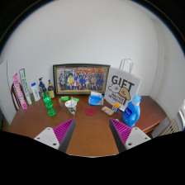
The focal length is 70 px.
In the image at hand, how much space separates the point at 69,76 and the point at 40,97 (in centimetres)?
44.6

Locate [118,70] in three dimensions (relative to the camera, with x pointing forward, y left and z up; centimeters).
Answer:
(56.4, -21.8, 18.2)

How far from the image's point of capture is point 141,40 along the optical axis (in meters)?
0.63

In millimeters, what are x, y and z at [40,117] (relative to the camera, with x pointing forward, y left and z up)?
(466, 440, -217)

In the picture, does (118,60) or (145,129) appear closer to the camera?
(145,129)

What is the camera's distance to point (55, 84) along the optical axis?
71.8cm

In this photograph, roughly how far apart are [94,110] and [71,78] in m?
0.40

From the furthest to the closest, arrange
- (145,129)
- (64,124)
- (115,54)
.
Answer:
(115,54)
(145,129)
(64,124)

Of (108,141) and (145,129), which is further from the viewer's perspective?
(145,129)

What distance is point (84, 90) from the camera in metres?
0.81

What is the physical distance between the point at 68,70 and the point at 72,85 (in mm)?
165

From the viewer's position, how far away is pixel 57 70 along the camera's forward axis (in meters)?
0.68

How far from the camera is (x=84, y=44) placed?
2.093ft

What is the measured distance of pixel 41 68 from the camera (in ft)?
2.21

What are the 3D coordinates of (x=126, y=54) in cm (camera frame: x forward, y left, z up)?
(74.0, -42.6, 46.5)

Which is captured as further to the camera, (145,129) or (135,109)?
(145,129)

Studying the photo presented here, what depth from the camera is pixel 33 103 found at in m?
0.59

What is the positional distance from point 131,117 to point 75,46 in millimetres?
841

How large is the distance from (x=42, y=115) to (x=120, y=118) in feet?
2.21

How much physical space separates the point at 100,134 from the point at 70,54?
0.79 m

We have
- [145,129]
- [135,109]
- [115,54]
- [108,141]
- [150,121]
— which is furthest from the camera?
[115,54]

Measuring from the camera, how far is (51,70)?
0.71m

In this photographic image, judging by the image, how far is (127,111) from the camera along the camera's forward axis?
19.38 inches
